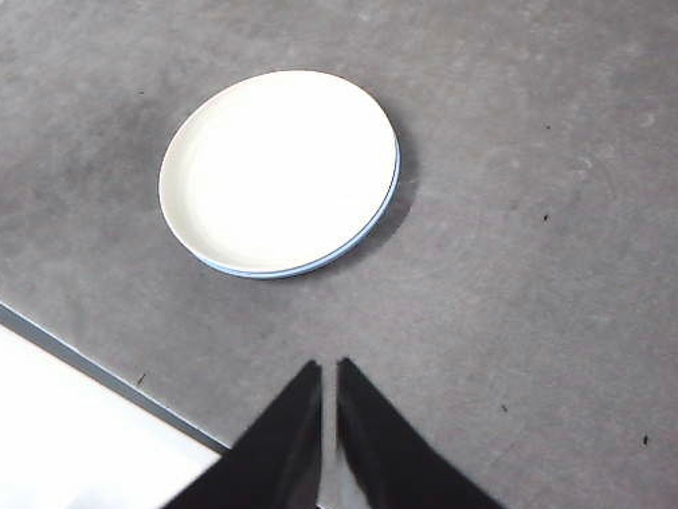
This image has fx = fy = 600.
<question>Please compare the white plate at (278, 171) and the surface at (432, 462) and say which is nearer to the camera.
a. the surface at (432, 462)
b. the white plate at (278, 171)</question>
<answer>a. the surface at (432, 462)</answer>
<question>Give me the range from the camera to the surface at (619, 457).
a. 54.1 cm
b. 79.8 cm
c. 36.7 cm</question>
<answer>c. 36.7 cm</answer>
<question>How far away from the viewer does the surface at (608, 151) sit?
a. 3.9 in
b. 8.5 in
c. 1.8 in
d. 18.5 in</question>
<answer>d. 18.5 in</answer>
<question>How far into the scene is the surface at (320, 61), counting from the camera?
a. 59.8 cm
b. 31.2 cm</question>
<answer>a. 59.8 cm</answer>
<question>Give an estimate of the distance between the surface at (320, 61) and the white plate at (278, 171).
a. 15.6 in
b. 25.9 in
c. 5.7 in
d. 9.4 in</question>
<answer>c. 5.7 in</answer>
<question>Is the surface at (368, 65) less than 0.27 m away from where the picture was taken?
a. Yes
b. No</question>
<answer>b. No</answer>
